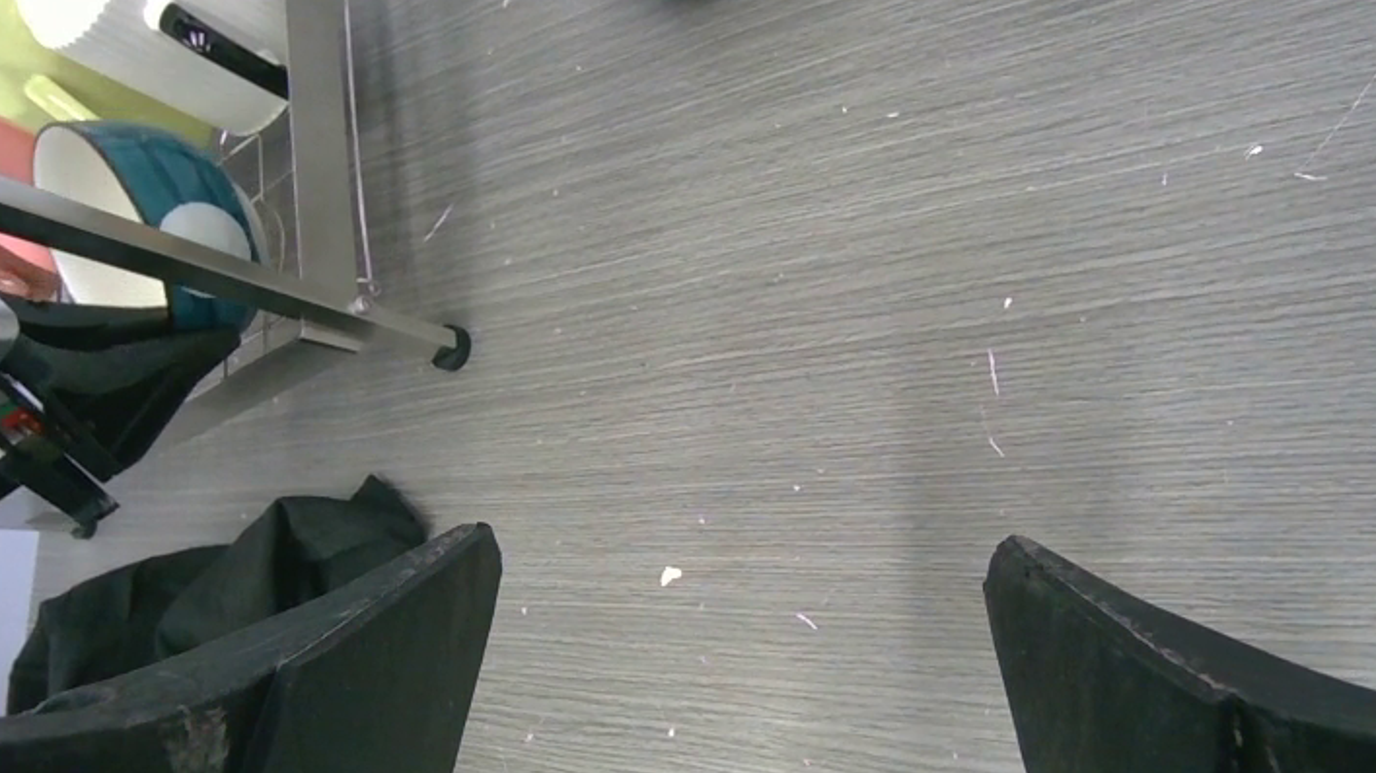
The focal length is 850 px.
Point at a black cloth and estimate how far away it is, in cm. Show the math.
Location: (178, 598)
Opposite edges: (12, 669), (403, 504)
Size in the image = sqrt((403 - 12)**2 + (669 - 504)**2) = 424 px
Real size ~ 22.7 cm
Depth = focal length * real size / size in the image = 850 * 22.7 / 424 = 45.5 cm
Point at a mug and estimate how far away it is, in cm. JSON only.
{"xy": [119, 166], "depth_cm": 35.2}
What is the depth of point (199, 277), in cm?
31.7
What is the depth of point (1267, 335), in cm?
25.4
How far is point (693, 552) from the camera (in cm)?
34.5
